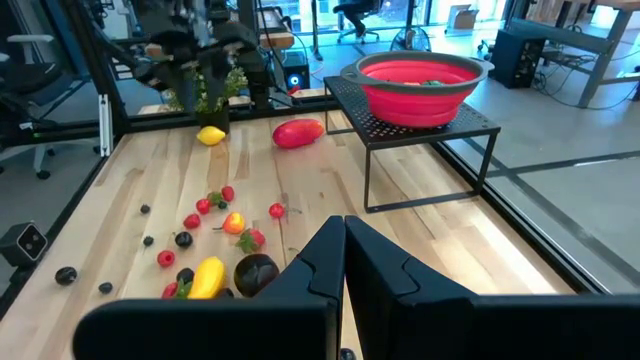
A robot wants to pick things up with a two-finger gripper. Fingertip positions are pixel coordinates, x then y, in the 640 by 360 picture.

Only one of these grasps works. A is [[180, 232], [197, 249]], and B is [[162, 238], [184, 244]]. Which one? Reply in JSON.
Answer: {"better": "A", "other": "finger_hits_object"}

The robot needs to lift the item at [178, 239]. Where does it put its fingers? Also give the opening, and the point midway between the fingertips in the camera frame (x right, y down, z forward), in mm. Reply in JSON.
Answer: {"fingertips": [[169, 249], [199, 237]], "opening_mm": 45, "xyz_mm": [-203, 97, 498]}

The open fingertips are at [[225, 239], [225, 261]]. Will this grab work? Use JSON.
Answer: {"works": false, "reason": "misses"}

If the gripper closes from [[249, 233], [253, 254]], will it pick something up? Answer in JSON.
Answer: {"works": true}

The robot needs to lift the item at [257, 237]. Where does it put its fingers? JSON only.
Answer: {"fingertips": [[230, 256], [273, 231]]}

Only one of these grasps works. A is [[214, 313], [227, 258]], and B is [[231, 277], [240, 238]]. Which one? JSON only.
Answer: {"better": "A", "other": "finger_hits_object"}

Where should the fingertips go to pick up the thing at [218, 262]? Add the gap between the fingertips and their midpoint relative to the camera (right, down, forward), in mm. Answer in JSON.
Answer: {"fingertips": [[161, 299], [226, 265]], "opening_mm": 90, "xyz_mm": [-163, 136, 434]}

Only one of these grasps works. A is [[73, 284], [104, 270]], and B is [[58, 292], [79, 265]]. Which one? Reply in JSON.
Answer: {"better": "B", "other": "misses"}

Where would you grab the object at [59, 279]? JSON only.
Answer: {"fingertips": [[52, 284], [84, 270]]}

